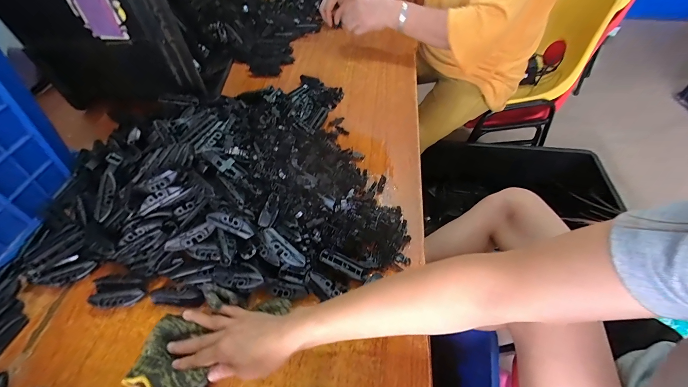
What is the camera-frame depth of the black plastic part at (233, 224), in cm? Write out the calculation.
Edges: (207, 215), (254, 234)
Physical span across the view ≈ 7.1 cm
Span in pixels = √((254 - 207)² + (234 - 215)²) = 51 px
Focal length ≈ 300 px
Depth = focal length × physical span / span in pixels = 300 × 7.1 / 51 = 41.8 cm
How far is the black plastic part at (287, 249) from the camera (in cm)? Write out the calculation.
Edges: (262, 230), (303, 267)
Physical span across the view ≈ 7.4 cm
Span in pixels = √((303 - 262)² + (267 - 230)²) = 55 px
Depth = focal length × physical span / span in pixels = 300 × 7.4 / 55 = 40.4 cm
